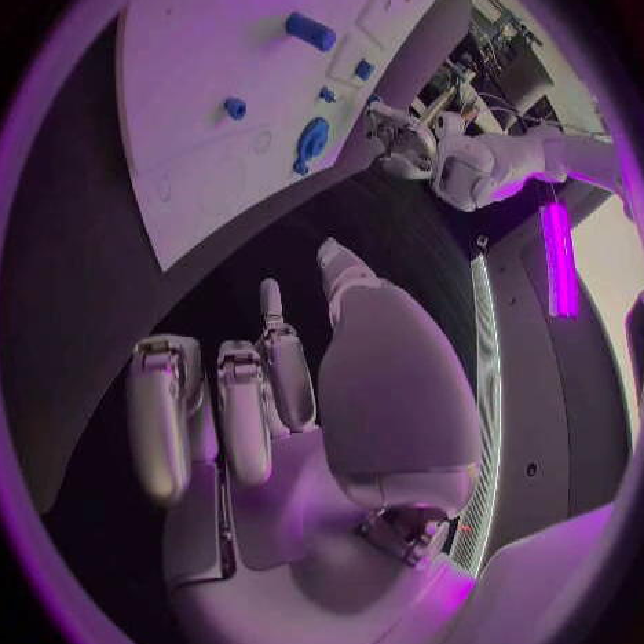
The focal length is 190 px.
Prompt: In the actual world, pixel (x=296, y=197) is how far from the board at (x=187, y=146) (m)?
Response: 0.301 meters.

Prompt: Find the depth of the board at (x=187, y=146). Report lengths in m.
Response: 0.096 meters.

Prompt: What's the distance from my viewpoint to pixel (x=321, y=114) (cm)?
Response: 20.5 centimeters.

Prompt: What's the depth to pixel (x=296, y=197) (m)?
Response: 0.372 meters.

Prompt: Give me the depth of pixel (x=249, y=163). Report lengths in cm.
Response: 17.6 centimeters.

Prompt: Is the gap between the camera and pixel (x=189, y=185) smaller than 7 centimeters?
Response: No.

